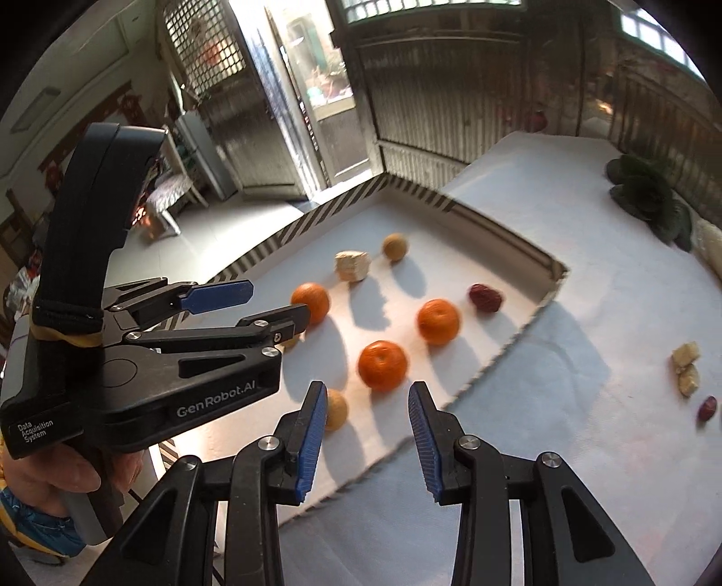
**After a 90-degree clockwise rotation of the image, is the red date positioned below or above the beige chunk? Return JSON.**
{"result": "below"}

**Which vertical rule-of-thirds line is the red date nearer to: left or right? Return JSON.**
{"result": "right"}

